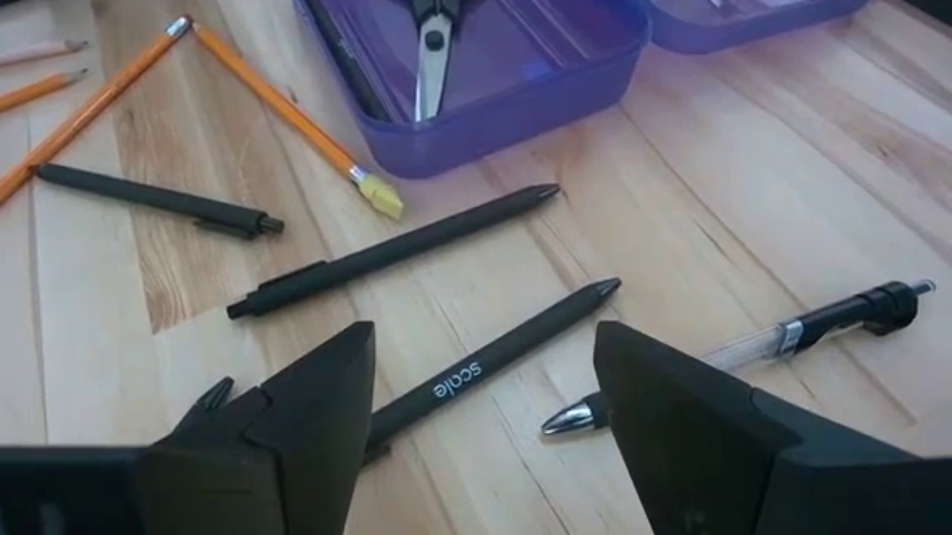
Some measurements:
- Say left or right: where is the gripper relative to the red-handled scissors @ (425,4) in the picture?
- right
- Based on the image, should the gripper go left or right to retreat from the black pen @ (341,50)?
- right
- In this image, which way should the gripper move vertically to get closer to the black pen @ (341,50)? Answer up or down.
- up
